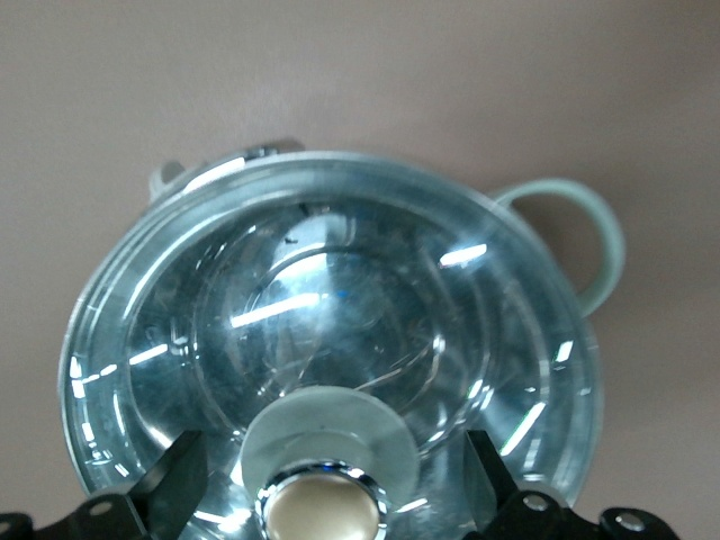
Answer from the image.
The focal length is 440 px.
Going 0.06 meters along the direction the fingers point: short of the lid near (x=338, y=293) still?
Yep

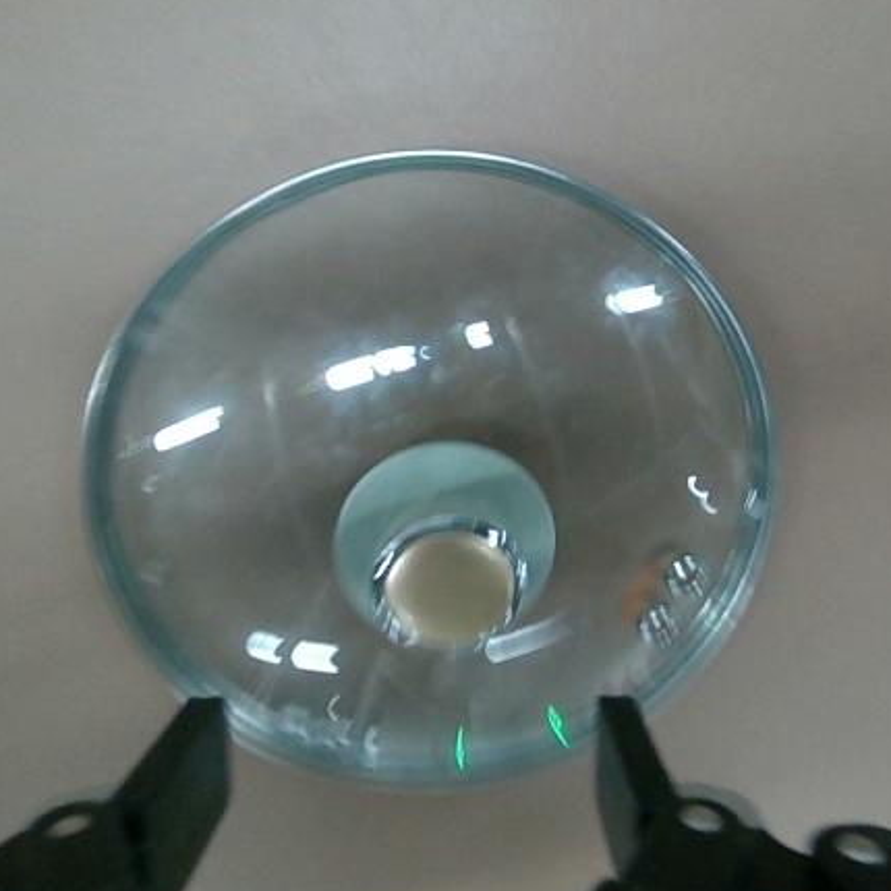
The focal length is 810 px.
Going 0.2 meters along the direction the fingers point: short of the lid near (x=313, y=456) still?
Nope

